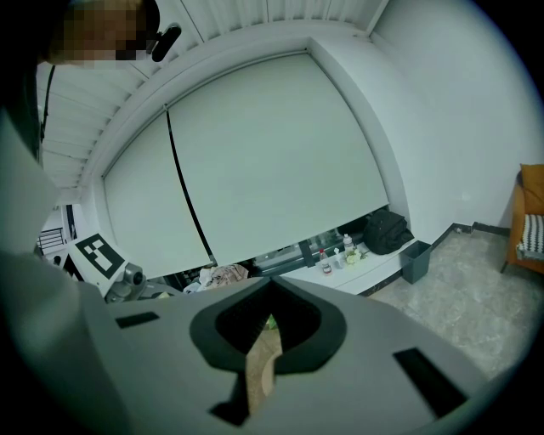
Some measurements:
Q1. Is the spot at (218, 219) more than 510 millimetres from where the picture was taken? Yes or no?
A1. yes

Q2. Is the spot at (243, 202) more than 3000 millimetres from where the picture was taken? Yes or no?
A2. no

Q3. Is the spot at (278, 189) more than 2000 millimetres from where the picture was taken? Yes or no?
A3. no

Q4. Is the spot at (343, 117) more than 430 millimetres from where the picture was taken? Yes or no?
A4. yes

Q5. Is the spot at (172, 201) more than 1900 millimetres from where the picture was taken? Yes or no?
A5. no

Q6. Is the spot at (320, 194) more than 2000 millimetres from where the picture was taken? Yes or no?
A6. no

